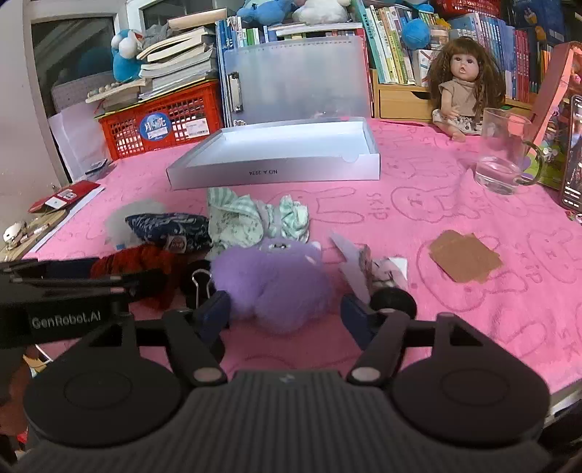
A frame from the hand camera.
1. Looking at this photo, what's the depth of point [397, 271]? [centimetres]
I'd estimate 17.9cm.
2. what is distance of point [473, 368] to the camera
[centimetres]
The camera is 5.0cm from point [473, 368].
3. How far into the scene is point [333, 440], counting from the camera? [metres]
0.037m from the camera.
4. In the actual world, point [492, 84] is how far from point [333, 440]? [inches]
It comes to 26.0in.
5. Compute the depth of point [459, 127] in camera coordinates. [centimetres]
I'd say 44.8cm.
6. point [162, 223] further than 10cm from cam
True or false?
True.
